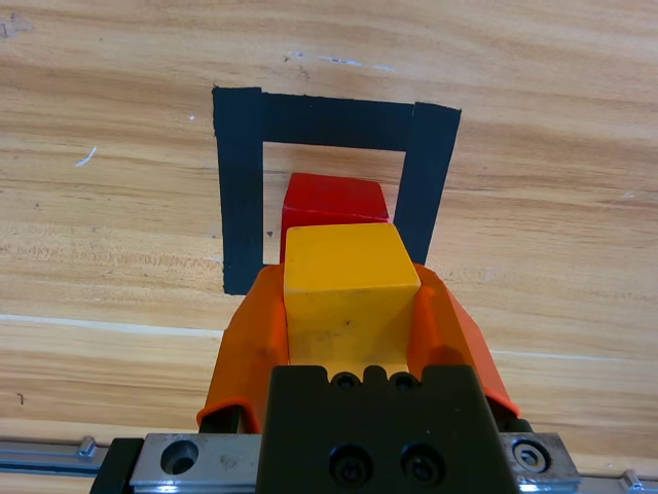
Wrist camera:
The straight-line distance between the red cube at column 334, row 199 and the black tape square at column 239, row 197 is 2.0 in.
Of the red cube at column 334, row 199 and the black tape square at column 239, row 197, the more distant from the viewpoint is the black tape square.
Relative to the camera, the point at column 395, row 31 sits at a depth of 6.0 in.
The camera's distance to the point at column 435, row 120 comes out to 6.6 in.
